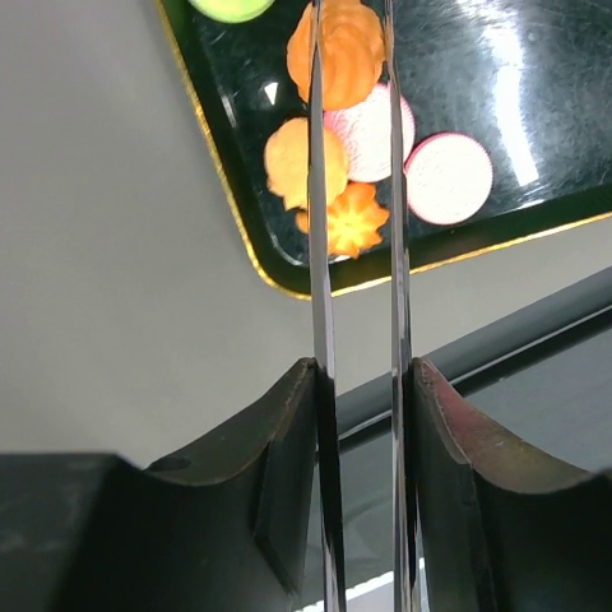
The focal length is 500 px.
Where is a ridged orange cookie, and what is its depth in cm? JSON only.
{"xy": [348, 58], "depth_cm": 17.8}
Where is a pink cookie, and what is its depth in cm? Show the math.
Position in the image: (448, 176)
Endpoints: (449, 133), (449, 225)
Apparent size = 225 - 133 = 92 px
Real size: about 4.5 cm
Depth = focal length * real size / apparent size = 500 * 4.5 / 92 = 24.5 cm
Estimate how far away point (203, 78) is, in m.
0.215
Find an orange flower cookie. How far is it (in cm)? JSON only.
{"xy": [352, 219], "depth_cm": 24.5}
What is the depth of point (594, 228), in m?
0.281
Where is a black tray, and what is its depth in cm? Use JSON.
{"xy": [546, 115], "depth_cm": 24.7}
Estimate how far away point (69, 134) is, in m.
0.228
